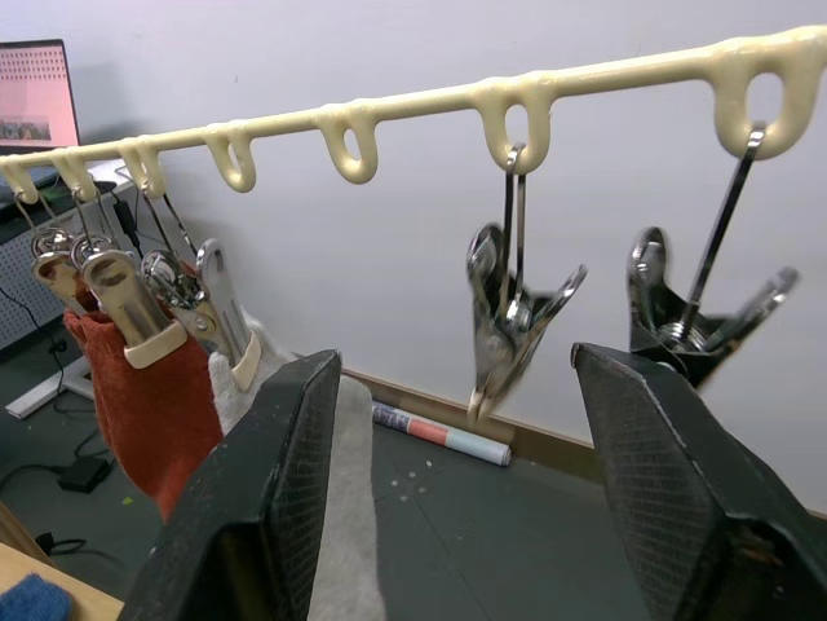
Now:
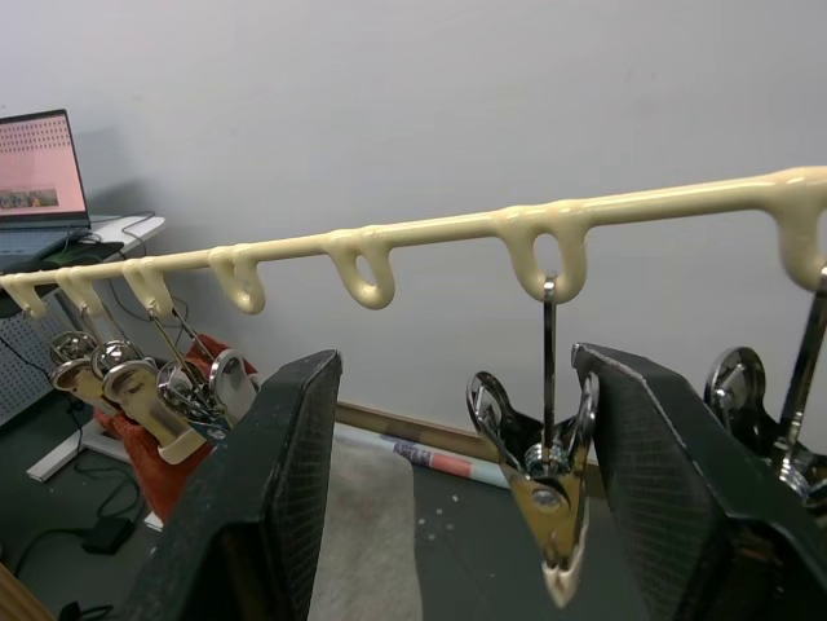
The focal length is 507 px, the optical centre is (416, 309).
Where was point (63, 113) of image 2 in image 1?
[60, 43]
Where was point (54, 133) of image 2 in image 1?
[50, 64]
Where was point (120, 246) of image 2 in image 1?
[113, 186]
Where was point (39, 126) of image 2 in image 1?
[34, 54]
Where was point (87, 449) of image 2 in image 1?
[67, 390]
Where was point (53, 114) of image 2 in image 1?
[49, 44]
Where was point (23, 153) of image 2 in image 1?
[16, 82]
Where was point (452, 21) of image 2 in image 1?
out of view
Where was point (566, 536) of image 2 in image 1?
moved
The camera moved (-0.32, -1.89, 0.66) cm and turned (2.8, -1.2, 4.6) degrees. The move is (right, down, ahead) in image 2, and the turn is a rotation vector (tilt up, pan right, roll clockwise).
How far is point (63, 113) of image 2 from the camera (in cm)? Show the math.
Same point in image 1: (60, 43)
Lens distortion: small
Without the rotation = (60, 43) rotated by (-2.8, 1.2, -4.6) degrees = (65, 105)
Shift in y = 105 − 113 = -8 px, too small to triangulate
Depth ≈ 96.8 cm
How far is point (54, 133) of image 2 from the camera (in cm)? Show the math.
Same point in image 1: (50, 64)
Lens distortion: small
Without the rotation = (50, 64) rotated by (-2.8, 1.2, -4.6) degrees = (56, 126)
Shift in y = 126 − 133 = -7 px, too small to triangulate
Depth ≈ 98.0 cm
